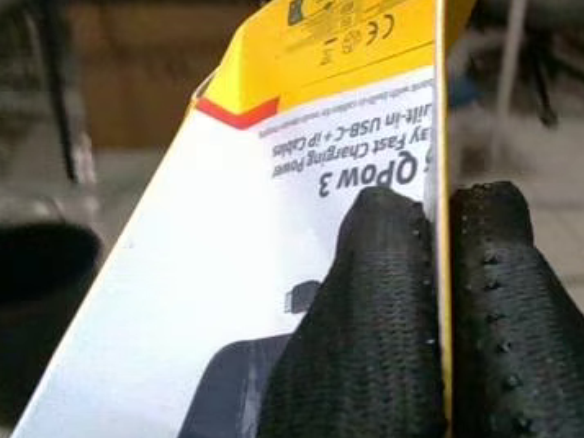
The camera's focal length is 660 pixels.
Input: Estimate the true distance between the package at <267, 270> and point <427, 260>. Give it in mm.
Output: 64 millimeters
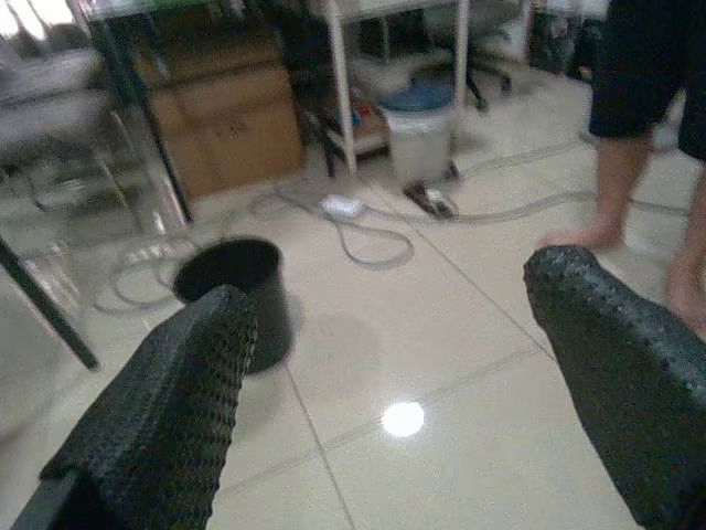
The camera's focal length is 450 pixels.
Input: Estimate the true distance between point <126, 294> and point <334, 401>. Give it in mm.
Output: 723 millimeters
